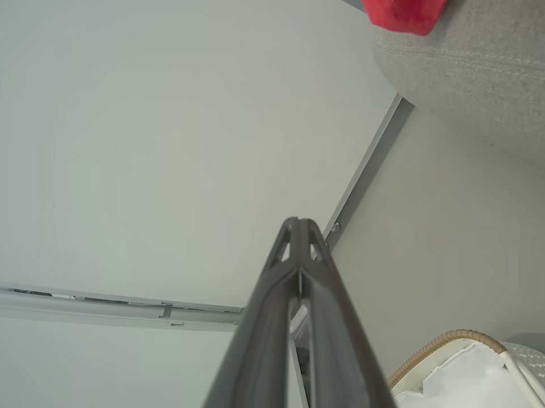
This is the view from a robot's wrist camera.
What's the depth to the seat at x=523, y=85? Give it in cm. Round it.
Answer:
That's 17 centimeters.
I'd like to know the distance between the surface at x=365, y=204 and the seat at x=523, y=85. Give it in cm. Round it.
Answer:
The distance is about 67 centimeters.
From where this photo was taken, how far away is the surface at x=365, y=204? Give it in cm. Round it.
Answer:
I'd say 82 centimeters.
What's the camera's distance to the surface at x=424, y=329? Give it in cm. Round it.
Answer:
It's 55 centimeters away.
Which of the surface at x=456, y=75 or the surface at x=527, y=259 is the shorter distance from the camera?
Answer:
It's the surface at x=456, y=75.
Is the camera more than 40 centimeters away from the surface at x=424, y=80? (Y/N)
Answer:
N
